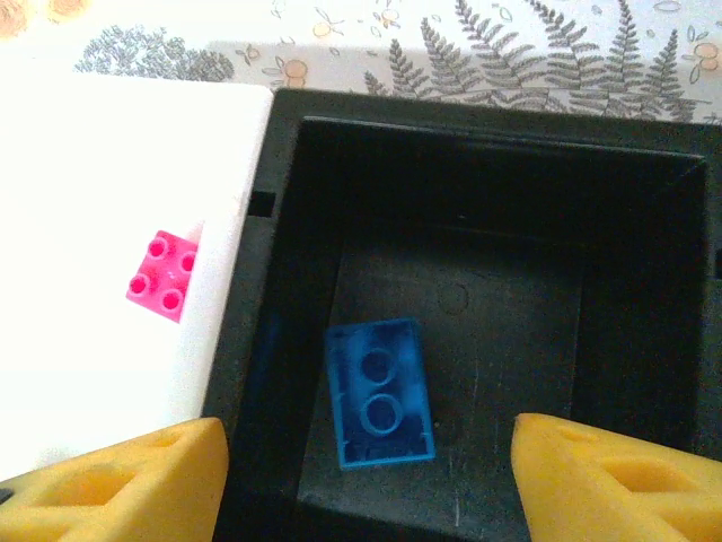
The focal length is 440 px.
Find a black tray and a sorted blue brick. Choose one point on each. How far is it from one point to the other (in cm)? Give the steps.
Black tray: pixel (271, 226), depth: about 11.3 cm
Sorted blue brick: pixel (378, 390), depth: about 15.4 cm
Offset across the image: about 6.0 cm
Depth offset = 15.4 - 11.3 = 4.1 cm
Total distance = sqrt(offset across the image^2 + depth offset^2) = sqrt(6.0^2 + 4.1^2) = 7.3 cm
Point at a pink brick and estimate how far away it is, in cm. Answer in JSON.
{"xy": [164, 273], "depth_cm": 17.6}
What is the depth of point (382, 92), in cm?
20.5
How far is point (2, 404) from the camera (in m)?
0.18
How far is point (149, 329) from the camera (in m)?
0.19
